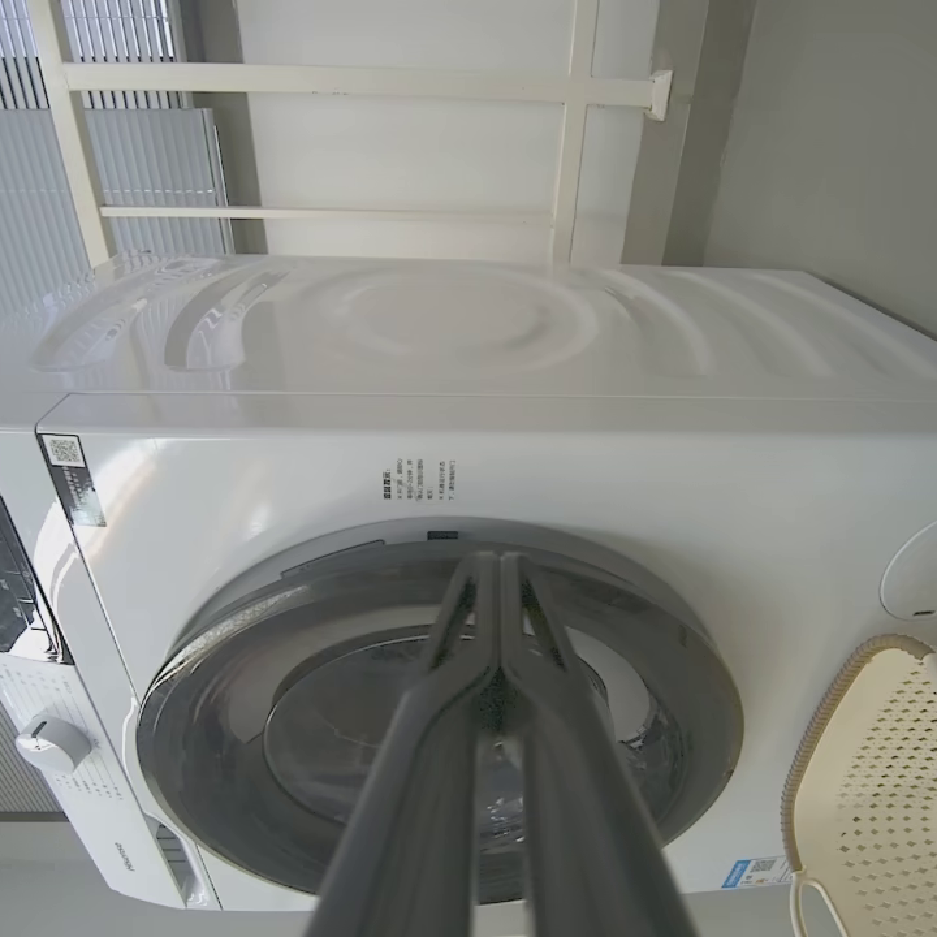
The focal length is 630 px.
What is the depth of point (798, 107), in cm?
76.5
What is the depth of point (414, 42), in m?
0.97
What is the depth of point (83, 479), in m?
0.38
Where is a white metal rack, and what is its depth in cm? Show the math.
Position in the image: (575, 86)
Opposite edges: (56, 132), (583, 132)
Size in the image = 583 - 56 = 527 px
Actual size ~ 79.3 cm
Distance from the camera = focal length * actual size / size in the image = 630 * 79.3 / 527 = 94.8 cm
